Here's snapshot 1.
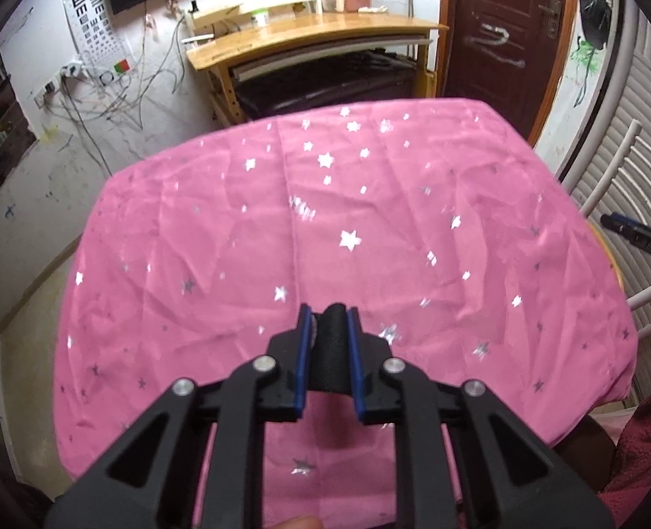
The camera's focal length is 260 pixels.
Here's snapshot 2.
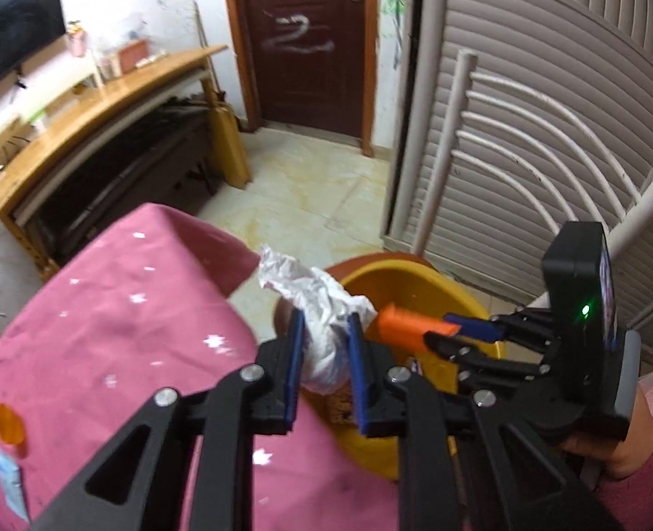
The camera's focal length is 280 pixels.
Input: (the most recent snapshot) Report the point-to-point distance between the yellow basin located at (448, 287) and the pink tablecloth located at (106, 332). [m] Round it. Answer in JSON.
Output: {"value_m": 0.34}
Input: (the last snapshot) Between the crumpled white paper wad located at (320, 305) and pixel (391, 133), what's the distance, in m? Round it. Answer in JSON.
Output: {"value_m": 1.48}
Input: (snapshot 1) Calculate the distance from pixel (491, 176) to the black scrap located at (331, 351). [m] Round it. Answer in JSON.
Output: {"value_m": 0.23}
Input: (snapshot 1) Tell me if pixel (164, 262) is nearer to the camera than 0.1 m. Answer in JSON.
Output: {"value": false}
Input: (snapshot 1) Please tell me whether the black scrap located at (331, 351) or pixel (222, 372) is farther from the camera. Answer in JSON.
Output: {"value": "pixel (222, 372)"}
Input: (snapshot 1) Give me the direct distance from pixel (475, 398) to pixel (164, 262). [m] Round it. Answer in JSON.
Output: {"value_m": 0.23}
